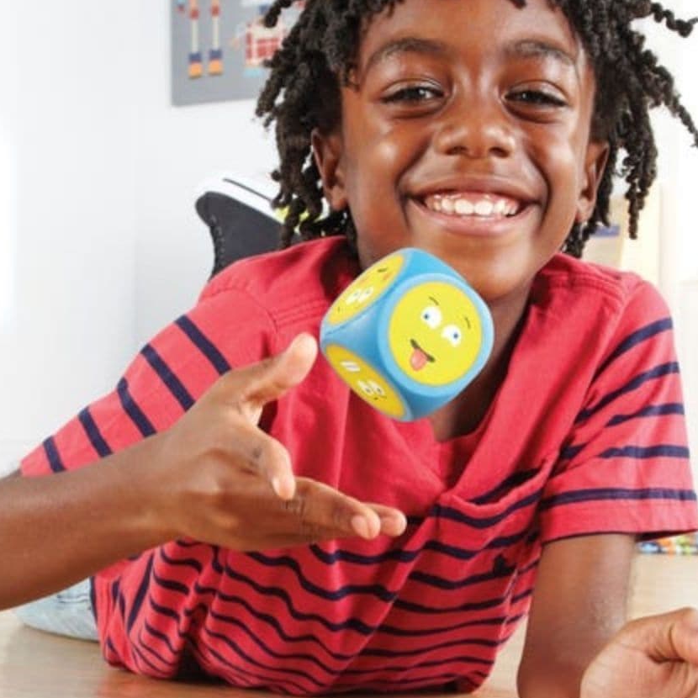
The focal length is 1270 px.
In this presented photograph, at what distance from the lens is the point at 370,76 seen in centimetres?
82

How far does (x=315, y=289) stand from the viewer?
2.62ft

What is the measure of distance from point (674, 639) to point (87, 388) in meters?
2.85

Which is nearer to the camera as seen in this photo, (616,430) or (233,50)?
(616,430)

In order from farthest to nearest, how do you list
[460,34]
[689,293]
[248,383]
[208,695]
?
[689,293]
[208,695]
[460,34]
[248,383]

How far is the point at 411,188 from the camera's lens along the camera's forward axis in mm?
785

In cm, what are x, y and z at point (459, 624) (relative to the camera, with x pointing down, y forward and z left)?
(19, 88, -8)

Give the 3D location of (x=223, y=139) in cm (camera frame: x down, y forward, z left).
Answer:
(-55, 330, 33)

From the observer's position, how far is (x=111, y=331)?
337cm

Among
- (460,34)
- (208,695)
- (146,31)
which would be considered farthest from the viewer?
(146,31)

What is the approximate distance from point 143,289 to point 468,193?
2707 millimetres

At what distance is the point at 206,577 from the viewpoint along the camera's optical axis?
0.86 metres

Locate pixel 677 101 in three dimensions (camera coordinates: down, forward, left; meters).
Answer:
(-0.19, 0.95, -0.25)

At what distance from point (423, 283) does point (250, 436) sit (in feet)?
0.39

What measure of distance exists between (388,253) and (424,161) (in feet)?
0.23

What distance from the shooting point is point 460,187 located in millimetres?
766

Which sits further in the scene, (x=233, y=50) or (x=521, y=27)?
(x=233, y=50)

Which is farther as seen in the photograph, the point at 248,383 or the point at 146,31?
the point at 146,31

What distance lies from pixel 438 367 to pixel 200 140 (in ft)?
9.21

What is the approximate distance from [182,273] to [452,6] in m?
2.61

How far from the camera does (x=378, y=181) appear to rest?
0.81 m

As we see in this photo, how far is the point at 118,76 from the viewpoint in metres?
3.40

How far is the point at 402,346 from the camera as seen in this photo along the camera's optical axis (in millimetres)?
598
